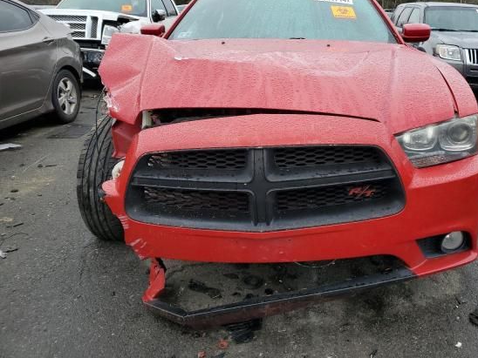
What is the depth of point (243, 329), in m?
2.039
